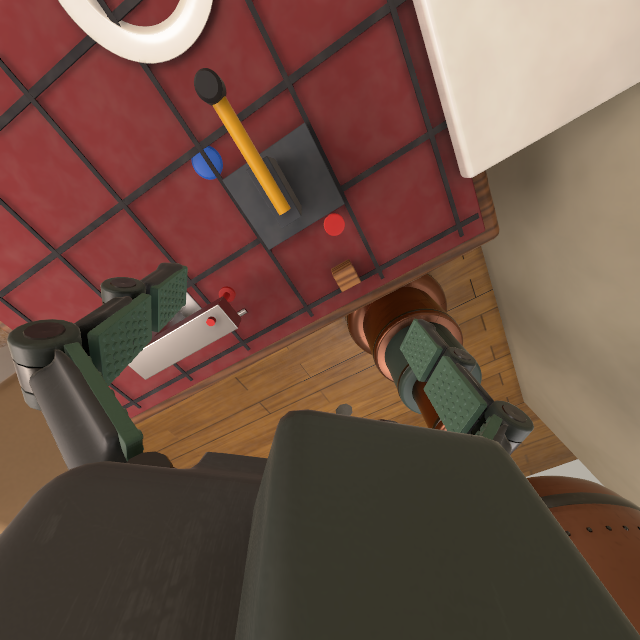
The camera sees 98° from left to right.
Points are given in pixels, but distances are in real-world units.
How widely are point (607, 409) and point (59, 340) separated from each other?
65.17 inches

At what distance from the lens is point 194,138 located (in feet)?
1.710

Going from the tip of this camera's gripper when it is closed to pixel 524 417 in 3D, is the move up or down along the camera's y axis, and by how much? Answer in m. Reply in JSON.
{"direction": "down", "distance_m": 0.045}

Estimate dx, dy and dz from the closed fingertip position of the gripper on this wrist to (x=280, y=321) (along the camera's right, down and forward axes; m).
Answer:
(-0.093, 0.009, 0.548)

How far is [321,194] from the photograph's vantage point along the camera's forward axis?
0.565m

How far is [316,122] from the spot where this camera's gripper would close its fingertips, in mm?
510

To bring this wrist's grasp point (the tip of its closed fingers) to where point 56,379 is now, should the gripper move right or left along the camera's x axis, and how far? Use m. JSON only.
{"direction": "left", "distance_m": 0.064}

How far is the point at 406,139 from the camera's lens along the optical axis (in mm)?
546

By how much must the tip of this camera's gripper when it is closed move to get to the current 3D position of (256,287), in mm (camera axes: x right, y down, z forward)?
(-145, -74, 505)

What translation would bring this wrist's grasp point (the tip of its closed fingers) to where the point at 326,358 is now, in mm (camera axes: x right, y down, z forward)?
(51, 247, 1570)

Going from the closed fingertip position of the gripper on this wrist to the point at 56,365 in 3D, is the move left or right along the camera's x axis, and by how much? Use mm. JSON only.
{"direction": "left", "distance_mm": 66}

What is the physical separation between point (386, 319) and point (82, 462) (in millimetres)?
1149

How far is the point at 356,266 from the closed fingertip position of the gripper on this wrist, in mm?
517

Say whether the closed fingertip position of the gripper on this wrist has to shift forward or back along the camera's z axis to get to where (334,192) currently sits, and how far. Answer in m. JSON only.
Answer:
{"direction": "forward", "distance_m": 0.392}

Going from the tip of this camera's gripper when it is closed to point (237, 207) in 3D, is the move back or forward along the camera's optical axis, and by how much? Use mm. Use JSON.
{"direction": "forward", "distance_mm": 411}

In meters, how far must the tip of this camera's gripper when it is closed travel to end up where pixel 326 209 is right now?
0.466

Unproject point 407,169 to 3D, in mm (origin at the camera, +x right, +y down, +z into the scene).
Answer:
(180, -310, 571)

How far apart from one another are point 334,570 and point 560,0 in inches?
29.39

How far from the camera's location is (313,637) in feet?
0.056

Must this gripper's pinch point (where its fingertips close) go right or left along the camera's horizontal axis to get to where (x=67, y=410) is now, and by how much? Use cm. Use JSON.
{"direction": "left", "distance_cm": 5.5}
